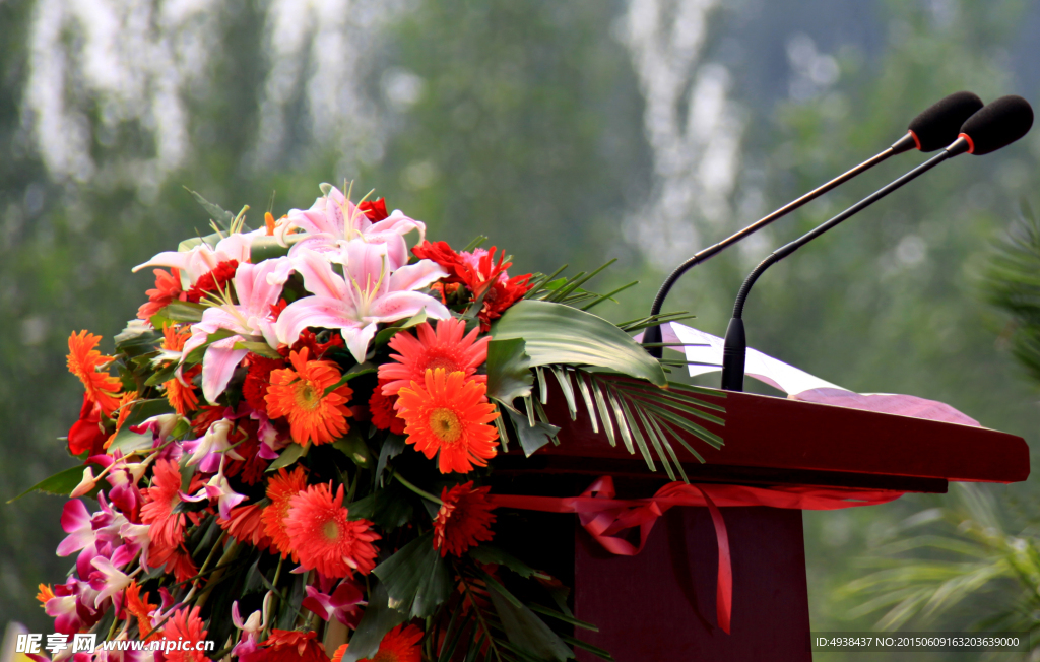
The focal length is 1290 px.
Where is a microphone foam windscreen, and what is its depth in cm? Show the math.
Position in the image: (944, 121)
Opposite edges: (917, 141), (976, 95)
Span in pixels = sqrt((976 - 917)**2 + (141 - 95)**2) = 75 px
Physical span ~ 7.6 cm
Distance = focal length * physical span / span in pixels = 1290 * 7.6 / 75 = 130.7 cm
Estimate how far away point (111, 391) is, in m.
1.138
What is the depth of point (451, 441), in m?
0.887
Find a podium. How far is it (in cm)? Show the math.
Position in the image: (760, 536)
Opposite edges: (534, 566), (1017, 437)
Span in pixels = sqrt((1017 - 534)**2 + (566 - 437)**2) = 500 px
Physical span ~ 41.0 cm
Distance = focal length * physical span / span in pixels = 1290 * 41.0 / 500 = 105.8 cm
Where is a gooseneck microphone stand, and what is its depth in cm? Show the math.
Position in the image: (753, 228)
Opposite edges: (643, 337), (909, 133)
Span in pixels = sqrt((909 - 643)**2 + (337 - 133)**2) = 335 px
Physical span ~ 31.8 cm
Distance = focal length * physical span / span in pixels = 1290 * 31.8 / 335 = 122.5 cm
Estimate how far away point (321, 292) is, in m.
0.962
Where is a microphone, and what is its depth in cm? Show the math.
Position in the image: (917, 135)
Opposite edges: (643, 338), (977, 97)
Span in pixels = sqrt((977 - 643)**2 + (338 - 97)**2) = 412 px
Physical span ~ 42.0 cm
Distance = focal length * physical span / span in pixels = 1290 * 42.0 / 412 = 131.5 cm
